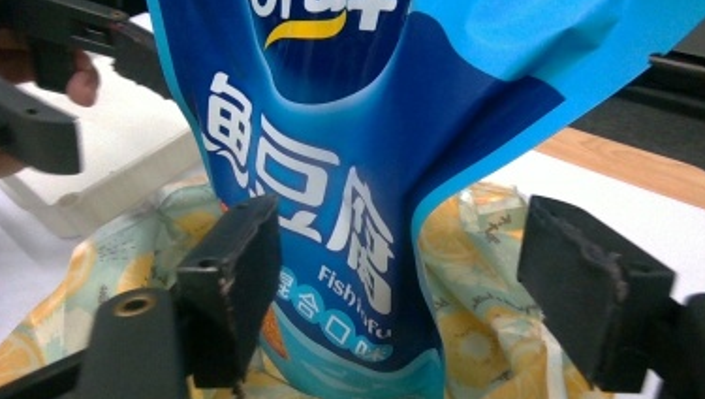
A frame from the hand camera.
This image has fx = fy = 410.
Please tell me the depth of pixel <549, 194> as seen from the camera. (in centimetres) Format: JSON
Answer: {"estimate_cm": 33.2}
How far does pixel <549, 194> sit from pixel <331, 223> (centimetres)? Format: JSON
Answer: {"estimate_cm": 25.8}
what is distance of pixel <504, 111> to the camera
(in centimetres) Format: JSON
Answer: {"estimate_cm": 8.3}
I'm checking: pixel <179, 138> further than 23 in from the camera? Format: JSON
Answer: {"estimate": false}
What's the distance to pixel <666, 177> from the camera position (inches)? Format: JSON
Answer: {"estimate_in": 14.5}
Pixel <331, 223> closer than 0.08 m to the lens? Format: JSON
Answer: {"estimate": false}
